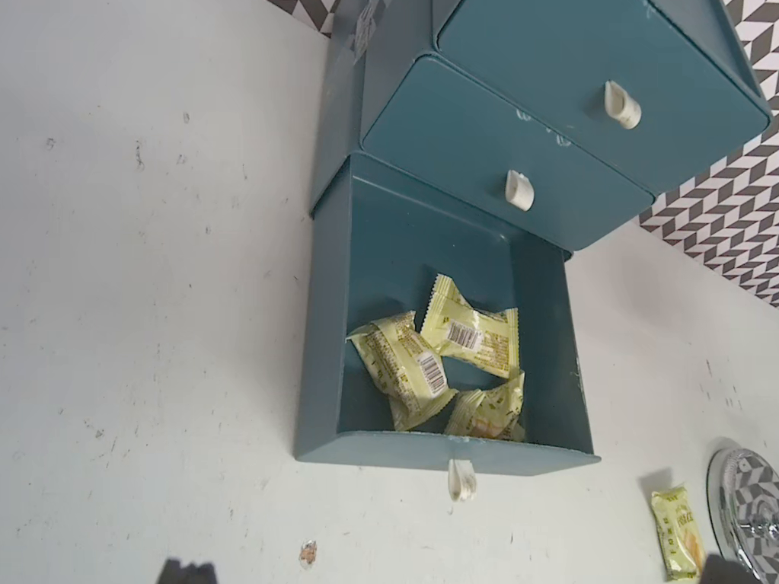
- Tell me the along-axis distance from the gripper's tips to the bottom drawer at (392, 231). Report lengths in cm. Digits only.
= 31.7
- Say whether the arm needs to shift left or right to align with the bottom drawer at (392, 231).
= left
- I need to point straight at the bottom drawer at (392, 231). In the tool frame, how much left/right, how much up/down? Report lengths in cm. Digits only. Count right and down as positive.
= [-2.5, 6.5]
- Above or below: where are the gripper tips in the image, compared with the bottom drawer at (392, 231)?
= below
